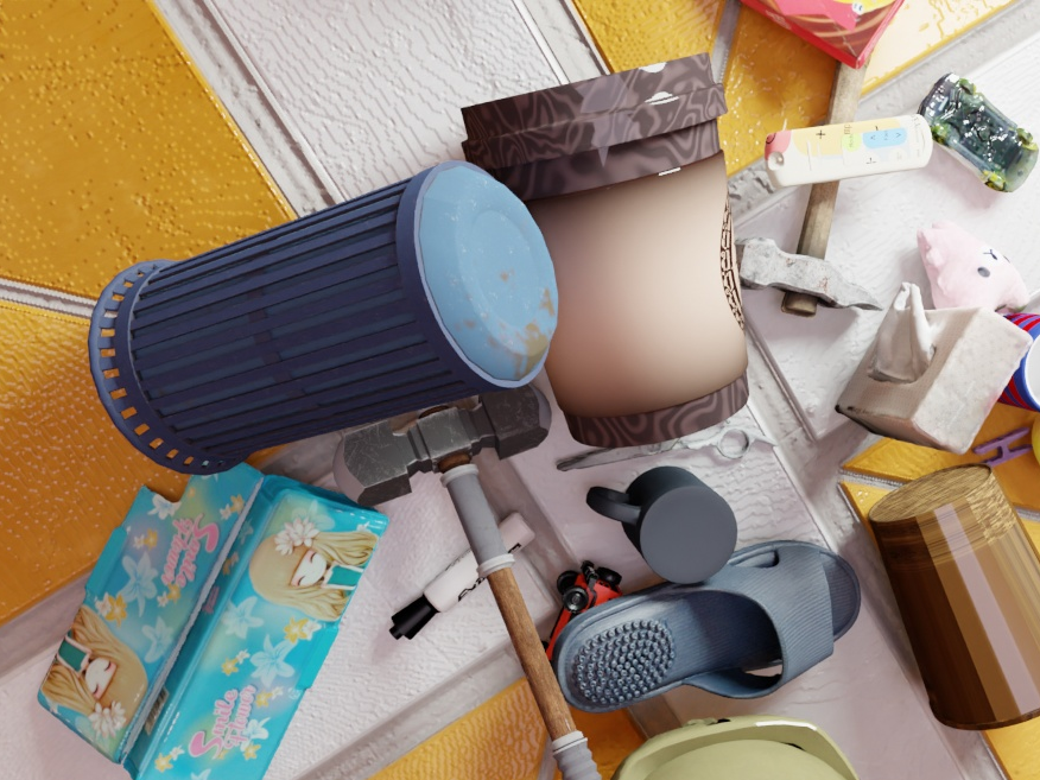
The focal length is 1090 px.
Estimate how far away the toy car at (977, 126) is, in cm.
82.8
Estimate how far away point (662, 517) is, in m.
0.761
